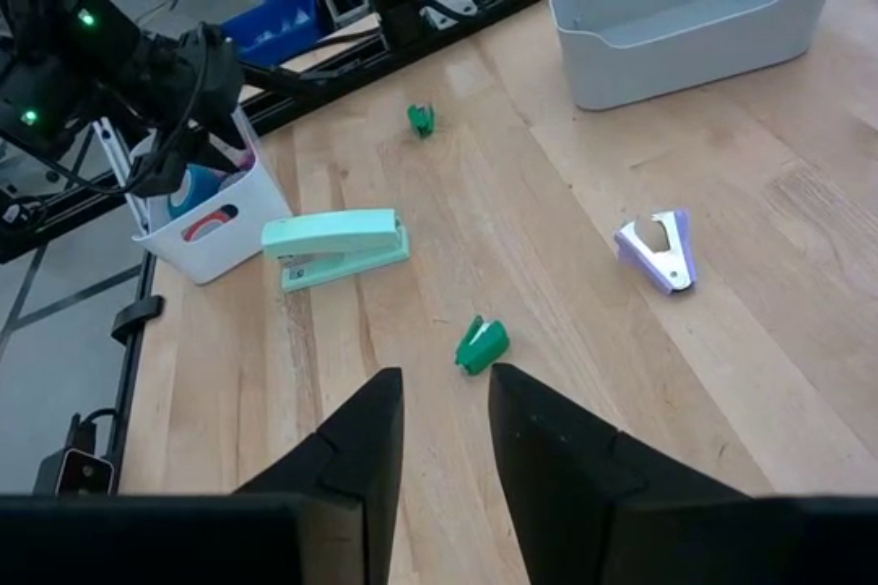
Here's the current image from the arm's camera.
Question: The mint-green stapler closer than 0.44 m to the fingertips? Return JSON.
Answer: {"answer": true}

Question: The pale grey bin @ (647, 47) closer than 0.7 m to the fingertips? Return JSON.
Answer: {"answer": true}

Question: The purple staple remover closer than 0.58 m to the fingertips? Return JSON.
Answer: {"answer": true}

